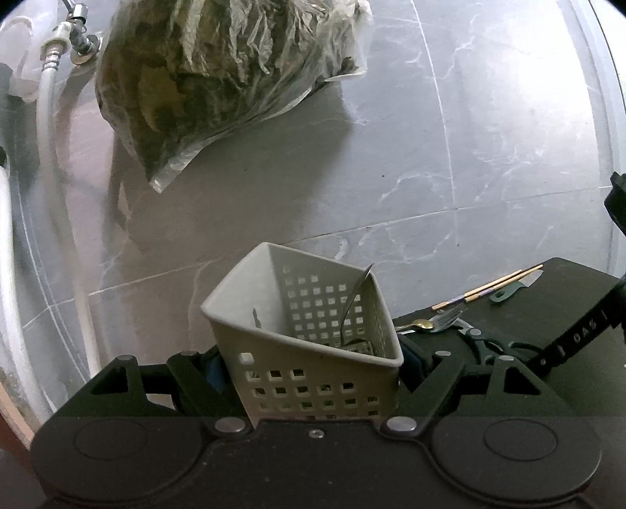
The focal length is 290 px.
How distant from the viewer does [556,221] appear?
458 millimetres

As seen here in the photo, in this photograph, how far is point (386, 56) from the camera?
0.302m

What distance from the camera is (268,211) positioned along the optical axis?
1.072 ft

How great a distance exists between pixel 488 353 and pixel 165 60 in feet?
1.290

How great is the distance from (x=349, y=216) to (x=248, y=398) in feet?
0.890

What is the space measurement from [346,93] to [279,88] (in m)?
0.154

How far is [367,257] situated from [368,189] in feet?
0.285

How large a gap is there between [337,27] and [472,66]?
0.298 meters

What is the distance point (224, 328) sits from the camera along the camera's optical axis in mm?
109

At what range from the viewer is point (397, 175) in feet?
1.155

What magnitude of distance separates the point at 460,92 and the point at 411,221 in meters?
0.221

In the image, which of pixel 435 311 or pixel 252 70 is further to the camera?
pixel 435 311

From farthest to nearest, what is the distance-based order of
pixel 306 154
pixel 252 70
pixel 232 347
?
pixel 306 154 → pixel 252 70 → pixel 232 347

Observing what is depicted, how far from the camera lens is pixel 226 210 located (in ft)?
1.032

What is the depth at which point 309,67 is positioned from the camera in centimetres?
19.3

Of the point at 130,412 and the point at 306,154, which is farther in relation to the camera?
the point at 306,154

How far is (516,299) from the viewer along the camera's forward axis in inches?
14.84

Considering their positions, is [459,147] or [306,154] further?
[459,147]

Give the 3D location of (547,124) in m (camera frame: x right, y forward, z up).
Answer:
(0.456, 0.393, 0.291)

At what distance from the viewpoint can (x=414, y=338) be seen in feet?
1.139

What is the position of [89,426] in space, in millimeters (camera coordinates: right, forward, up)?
(-55, 47, -37)

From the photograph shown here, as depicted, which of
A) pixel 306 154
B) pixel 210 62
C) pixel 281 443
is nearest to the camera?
pixel 281 443

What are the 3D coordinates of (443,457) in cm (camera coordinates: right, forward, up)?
(2.5, 4.5, -3.6)
